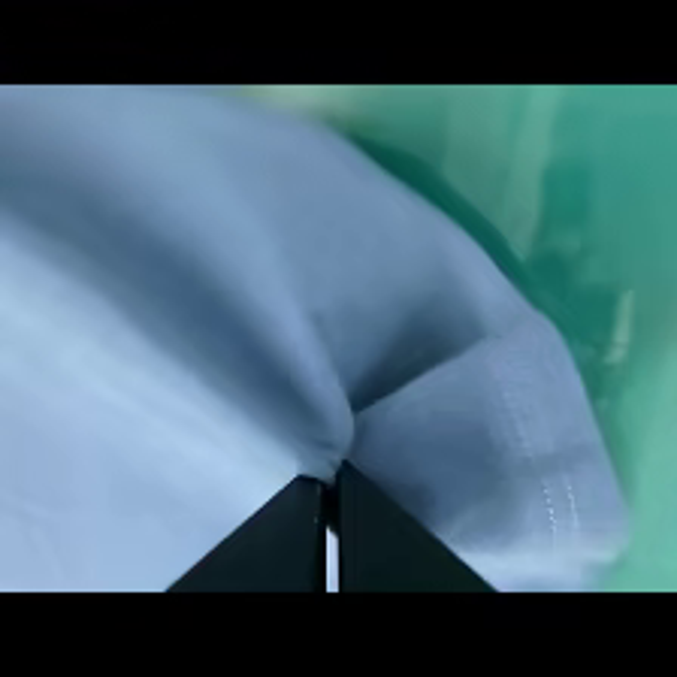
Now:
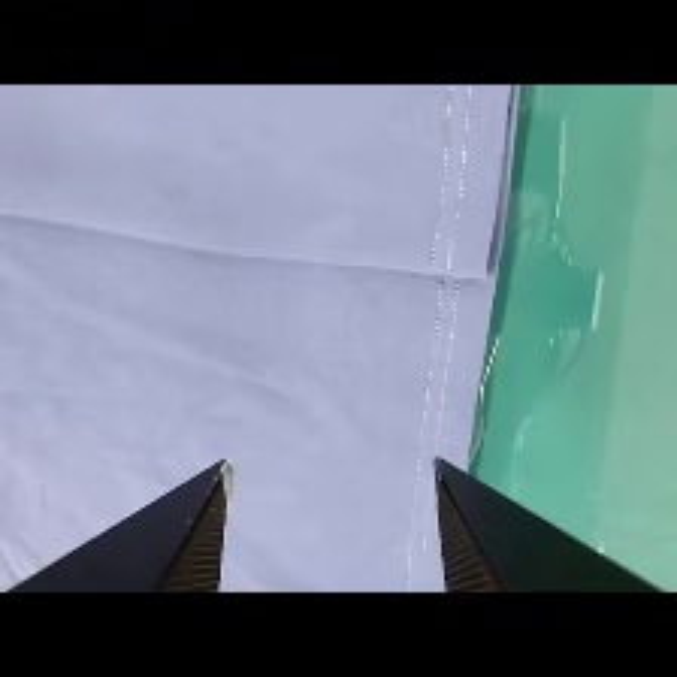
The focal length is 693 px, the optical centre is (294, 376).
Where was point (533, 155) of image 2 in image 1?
out of view
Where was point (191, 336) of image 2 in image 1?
hidden
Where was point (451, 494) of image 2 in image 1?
on the gripper
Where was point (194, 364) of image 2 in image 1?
hidden
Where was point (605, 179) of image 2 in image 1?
out of view
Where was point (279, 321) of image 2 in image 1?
hidden
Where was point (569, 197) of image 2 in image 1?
out of view
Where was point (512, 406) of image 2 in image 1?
out of view
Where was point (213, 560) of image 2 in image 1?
on the gripper
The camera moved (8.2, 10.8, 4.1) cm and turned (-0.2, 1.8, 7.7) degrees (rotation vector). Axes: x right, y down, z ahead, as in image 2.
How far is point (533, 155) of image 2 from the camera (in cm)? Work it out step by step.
In image 1: out of view, so can't triangulate
Estimated depth ~ 27.1 cm
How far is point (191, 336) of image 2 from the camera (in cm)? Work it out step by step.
In image 1: hidden, so can't triangulate
Estimated depth ~ 33.3 cm
